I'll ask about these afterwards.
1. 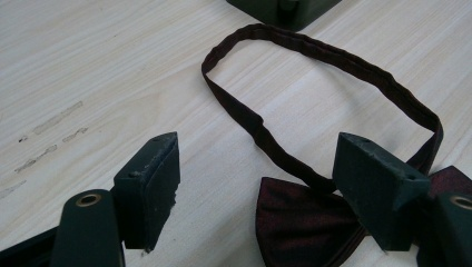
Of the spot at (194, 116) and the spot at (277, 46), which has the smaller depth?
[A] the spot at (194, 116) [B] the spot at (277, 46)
A
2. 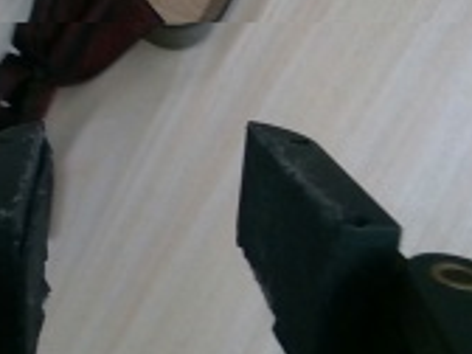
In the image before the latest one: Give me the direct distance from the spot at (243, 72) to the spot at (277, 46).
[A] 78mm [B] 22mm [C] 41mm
C
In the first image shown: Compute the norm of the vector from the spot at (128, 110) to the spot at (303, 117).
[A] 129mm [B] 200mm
A
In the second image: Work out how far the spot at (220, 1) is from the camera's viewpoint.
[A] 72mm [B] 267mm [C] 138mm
B
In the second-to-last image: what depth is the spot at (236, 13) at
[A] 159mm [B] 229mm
B
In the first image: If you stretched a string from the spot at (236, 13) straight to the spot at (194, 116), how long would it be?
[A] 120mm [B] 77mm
A
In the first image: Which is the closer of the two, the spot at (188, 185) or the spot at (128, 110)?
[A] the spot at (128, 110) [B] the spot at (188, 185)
B
